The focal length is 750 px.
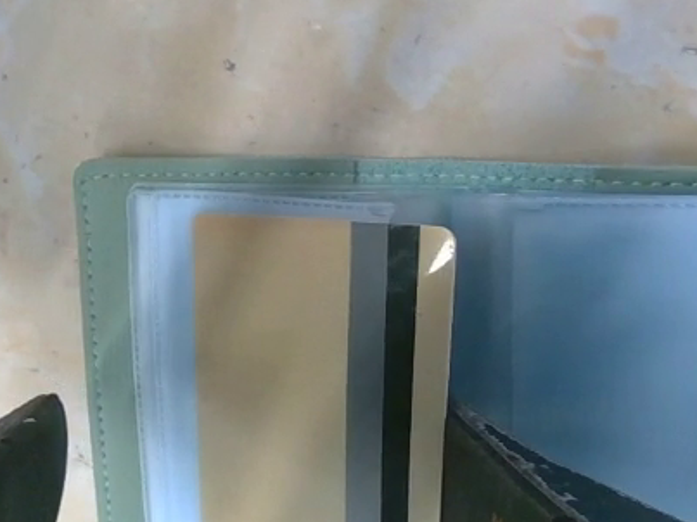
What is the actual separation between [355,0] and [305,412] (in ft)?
0.256

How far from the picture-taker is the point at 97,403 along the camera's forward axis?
165 millimetres

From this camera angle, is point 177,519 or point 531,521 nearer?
point 531,521

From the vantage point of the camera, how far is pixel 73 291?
164 mm

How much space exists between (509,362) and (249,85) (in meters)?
0.075

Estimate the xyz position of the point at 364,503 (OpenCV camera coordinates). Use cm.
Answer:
(0.3, 4.5, 13.6)

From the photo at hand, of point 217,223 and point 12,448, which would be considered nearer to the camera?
point 12,448

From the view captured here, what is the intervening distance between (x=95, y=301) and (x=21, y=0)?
0.066 m

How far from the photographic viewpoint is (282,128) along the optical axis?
0.151 m

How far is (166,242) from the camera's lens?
0.484 feet

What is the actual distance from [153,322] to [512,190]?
0.248 feet

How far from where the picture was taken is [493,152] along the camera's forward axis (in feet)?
0.481

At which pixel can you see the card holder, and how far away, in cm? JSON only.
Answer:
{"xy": [104, 388], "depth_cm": 16.4}

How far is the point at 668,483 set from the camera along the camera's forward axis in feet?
0.472

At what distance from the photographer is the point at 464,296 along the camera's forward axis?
149 mm

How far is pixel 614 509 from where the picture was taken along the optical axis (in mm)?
92

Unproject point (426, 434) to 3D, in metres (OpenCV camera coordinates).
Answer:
(0.013, 0.031, 0.132)
